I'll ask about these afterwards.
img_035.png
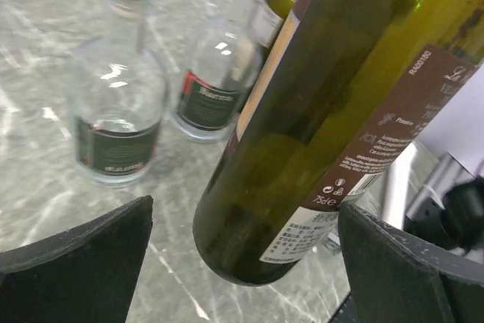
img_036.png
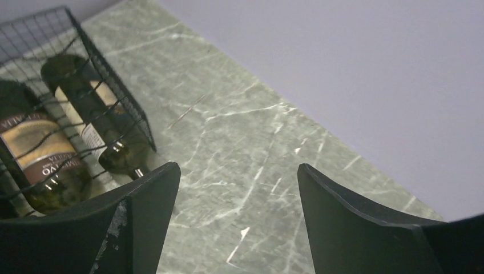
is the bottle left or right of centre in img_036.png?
Left
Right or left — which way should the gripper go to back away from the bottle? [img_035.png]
Left
